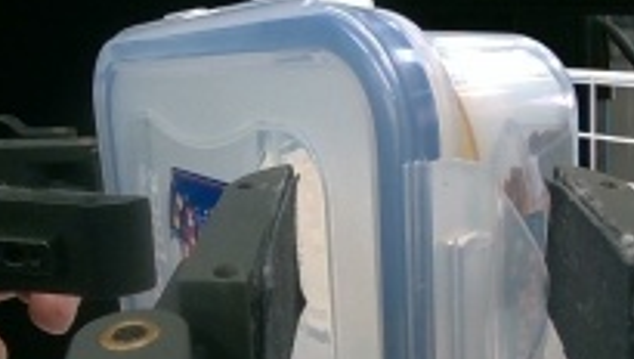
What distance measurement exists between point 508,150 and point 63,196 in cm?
10.5

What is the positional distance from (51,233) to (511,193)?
0.105 meters

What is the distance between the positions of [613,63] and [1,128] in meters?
1.446

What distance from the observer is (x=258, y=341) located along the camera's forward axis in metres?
0.077

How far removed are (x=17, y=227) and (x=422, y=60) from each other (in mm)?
108

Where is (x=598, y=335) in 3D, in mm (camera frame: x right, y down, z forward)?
(37, 21, 84)

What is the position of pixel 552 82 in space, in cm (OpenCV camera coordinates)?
(4.3, -1.8, 11.9)

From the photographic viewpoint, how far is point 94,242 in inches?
6.11

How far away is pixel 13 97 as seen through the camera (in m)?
1.149

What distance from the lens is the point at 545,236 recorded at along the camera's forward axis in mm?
112

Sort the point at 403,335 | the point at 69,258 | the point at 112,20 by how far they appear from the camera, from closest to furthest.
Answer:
the point at 403,335
the point at 69,258
the point at 112,20

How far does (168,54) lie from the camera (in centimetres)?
17.2

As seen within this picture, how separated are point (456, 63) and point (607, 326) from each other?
0.149 feet

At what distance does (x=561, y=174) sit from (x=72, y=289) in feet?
0.368

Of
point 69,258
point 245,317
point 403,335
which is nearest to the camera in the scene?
point 245,317

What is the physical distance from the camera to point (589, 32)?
134.0cm

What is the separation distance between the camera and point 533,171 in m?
0.109

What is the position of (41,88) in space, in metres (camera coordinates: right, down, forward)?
(-0.454, -0.151, 1.174)

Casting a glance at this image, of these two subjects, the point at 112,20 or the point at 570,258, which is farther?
the point at 112,20

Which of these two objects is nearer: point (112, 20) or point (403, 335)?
point (403, 335)

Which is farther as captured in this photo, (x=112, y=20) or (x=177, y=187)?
(x=112, y=20)

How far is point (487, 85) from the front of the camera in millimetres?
103

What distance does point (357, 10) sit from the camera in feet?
0.324
